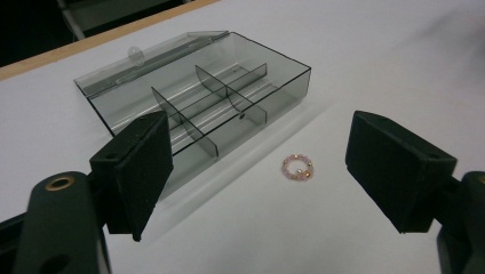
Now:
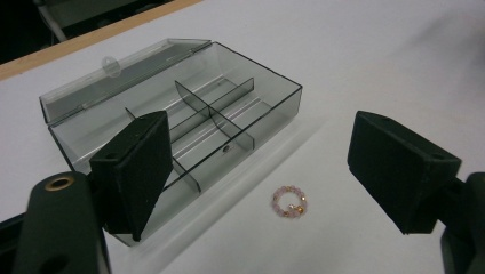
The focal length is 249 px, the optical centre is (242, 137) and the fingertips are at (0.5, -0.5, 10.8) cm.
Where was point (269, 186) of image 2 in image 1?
[279, 155]
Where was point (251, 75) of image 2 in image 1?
[264, 61]
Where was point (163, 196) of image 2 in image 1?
[181, 159]
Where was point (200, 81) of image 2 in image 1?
[218, 68]
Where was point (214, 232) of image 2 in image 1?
[229, 191]
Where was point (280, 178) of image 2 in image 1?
[290, 148]
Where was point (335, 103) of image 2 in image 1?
[342, 88]
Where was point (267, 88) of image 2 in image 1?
[278, 74]
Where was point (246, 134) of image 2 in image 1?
[258, 107]
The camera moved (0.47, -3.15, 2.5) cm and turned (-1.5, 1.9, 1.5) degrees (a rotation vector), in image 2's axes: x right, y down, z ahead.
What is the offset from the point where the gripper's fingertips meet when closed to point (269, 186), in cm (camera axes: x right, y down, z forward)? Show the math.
Match in image 1: (279, 155)
Lens distortion: small
Corrected for the turn = (279, 155) rotated by (1.5, -1.9, -1.5) degrees = (271, 148)
Parallax in y = 148 − 186 = -38 px
Pixels from centre = 148 − 137 = 11 px
Depth = (focal length × move down − pixels from centre × move ahead) ÷ parallax = (249 × (-3.15) − 11 × 2.5) ÷ (-38) = (-784.35 − 27.5) ÷ (-38) = -811.85 ÷ (-38) = 21.4 cm
Right of the camera = (x − centre x) × depth ÷ focal length = (269 − 242) × 21.4 ÷ 249 = 2.3 cm
Down from the camera = (y − centre y) × depth ÷ focal length = (186 − 137) × 21.4 ÷ 249 = 4.2 cm
From the fingertips = (right, down, depth) − fingertips = (2.3, 4.2, 21.4) − (0.5, -0.5, 10.8) = (1.8, 4.7, 10.6) cm
Between the fingers? no
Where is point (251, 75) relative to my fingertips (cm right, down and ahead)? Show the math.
Match in image 1: (264, 61)
Lens distortion: small, but the shift is too small to rely on once the turn is undone
Depth by eye ≈ 26.5 cm
Right of the camera = (x − centre x) × depth ÷ focal length = (251 − 242) × 26.5 ÷ 249 = 1.0 cm
Down from the camera = (y − centre y) × depth ÷ focal length = (75 − 137) × 26.5 ÷ 249 = -6.6 cm
From the fingertips = (right, down, depth) − fingertips = (1.0, -6.6, 26.5) − (0.5, -0.5, 10.8) = (0.5, -6.1, 15.7) cm
Between the fingers? no
